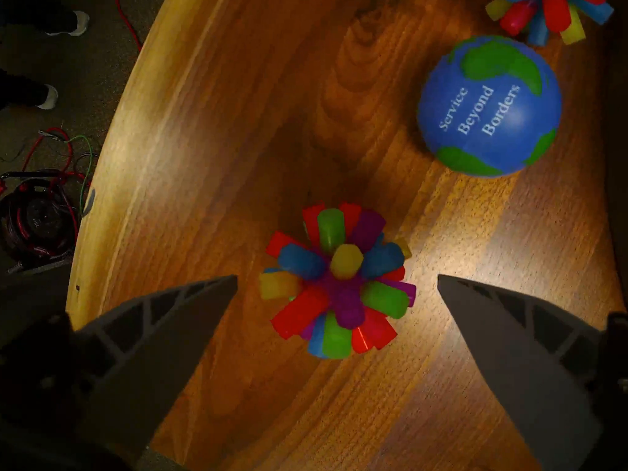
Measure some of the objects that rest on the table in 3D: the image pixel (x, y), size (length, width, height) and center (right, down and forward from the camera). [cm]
blue globe ball: [491, 107]; [5.5, 5.3, 6.4]; [7.5, -5.4, 12.7] cm
colorful spiky ball: [342, 288]; [6.7, 6.2, 7.2]; [1.5, 1.7, 14.8] cm

